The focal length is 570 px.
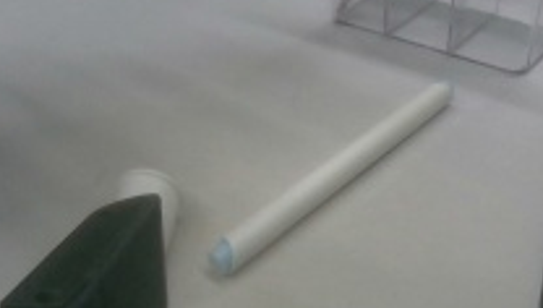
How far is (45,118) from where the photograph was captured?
30.7cm

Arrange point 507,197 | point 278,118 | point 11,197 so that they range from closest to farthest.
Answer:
point 507,197 → point 11,197 → point 278,118

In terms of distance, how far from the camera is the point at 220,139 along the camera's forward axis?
27.6 centimetres

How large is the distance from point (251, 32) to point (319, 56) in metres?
0.055

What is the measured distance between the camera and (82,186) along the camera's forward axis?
258mm

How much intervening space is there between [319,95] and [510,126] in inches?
3.76

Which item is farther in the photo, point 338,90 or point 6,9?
point 6,9

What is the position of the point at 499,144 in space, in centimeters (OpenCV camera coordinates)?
(10.3, -0.4, 25.1)

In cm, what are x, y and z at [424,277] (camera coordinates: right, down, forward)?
(5.4, 4.4, 19.7)

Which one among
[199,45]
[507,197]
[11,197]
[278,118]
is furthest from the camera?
[199,45]

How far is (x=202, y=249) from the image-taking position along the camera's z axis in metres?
0.220

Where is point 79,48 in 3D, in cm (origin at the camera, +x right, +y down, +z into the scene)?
(-12.0, -6.6, 36.7)

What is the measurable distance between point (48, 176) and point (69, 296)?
0.215m

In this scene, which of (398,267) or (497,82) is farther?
(497,82)

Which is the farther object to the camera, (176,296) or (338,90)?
(338,90)

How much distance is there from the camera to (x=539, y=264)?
7.70 inches

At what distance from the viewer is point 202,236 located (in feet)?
0.742

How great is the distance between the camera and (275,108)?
29.3 cm

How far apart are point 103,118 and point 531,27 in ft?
0.723

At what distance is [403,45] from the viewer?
1.082 feet

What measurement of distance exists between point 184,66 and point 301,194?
146mm

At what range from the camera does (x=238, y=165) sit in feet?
0.849

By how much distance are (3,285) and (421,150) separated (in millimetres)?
180
